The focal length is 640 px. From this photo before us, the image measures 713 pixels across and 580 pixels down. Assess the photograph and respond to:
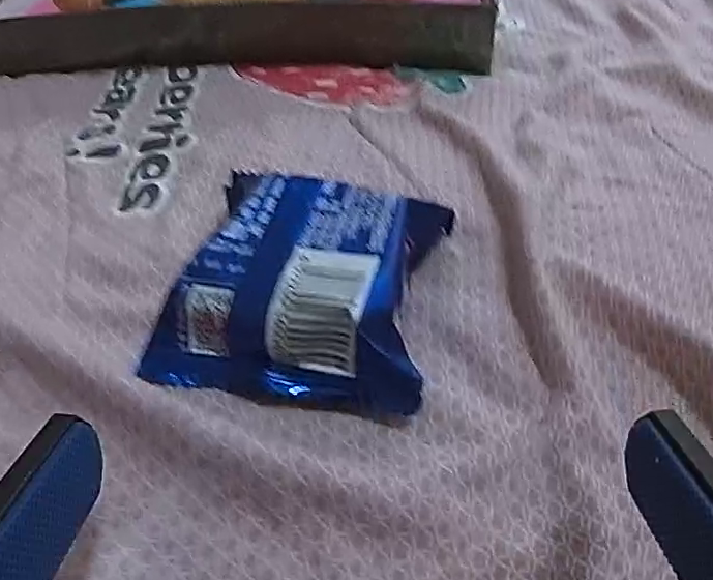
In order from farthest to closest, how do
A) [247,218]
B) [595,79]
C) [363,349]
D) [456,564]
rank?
[595,79] > [247,218] > [363,349] > [456,564]

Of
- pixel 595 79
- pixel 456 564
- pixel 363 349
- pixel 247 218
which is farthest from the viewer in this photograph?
pixel 595 79

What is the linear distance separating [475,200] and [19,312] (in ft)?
0.484

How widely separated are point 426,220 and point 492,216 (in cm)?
2.6

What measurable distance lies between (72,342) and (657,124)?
0.746 ft

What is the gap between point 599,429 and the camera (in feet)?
0.480

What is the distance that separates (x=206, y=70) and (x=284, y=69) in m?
0.040

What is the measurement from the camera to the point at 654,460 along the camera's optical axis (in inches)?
3.97

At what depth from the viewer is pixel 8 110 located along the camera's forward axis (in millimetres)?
277

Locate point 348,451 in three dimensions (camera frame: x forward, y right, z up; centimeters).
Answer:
(14.5, -0.2, -3.7)

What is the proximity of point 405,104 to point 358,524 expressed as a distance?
0.177m

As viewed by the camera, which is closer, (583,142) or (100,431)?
(100,431)

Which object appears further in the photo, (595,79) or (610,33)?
(610,33)

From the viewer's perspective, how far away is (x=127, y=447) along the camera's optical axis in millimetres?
143

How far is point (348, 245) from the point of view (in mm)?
161

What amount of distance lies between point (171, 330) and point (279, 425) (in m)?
0.039

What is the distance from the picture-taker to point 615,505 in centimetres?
13.3

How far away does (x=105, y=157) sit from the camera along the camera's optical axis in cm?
24.3

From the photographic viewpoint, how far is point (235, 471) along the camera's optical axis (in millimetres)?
141

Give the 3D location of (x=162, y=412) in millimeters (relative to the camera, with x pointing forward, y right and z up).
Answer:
(149, -47, -30)

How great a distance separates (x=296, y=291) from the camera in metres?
0.153

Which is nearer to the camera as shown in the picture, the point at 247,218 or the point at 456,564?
the point at 456,564

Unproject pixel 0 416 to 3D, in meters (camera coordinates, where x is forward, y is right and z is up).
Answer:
(0.149, -0.095, -0.036)
